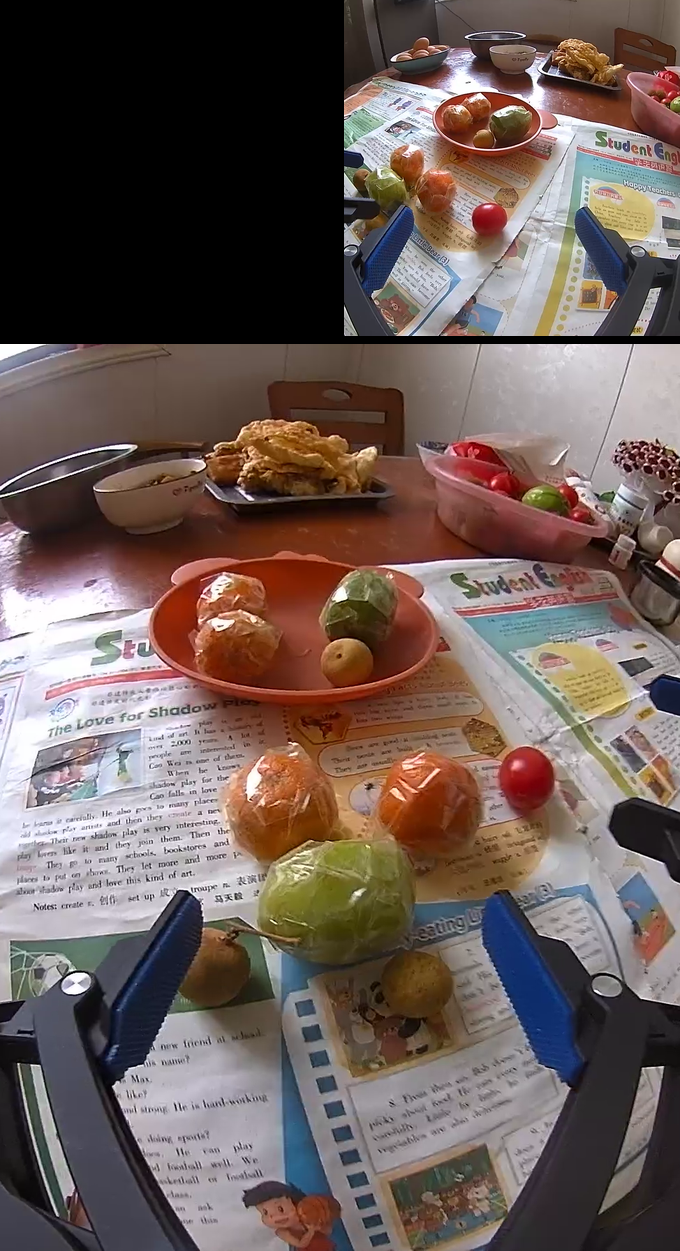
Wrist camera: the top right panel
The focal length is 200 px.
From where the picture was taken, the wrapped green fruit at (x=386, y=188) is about 165 mm away.
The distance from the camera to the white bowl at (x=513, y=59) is 411 mm.
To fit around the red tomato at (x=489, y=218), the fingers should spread 30 mm.
